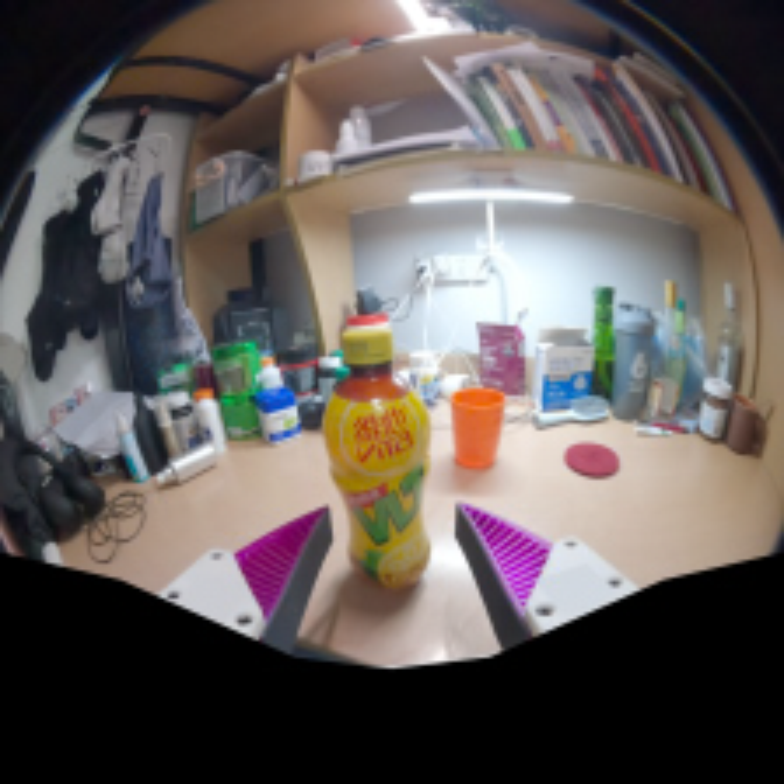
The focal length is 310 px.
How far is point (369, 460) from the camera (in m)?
0.16
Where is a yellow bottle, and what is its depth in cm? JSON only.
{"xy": [379, 449], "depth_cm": 16.4}
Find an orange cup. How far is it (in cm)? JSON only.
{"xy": [477, 428], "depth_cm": 37.5}
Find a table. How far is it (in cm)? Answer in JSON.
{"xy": [631, 509], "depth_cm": 25.4}
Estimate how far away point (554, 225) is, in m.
0.64
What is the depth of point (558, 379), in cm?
52.2
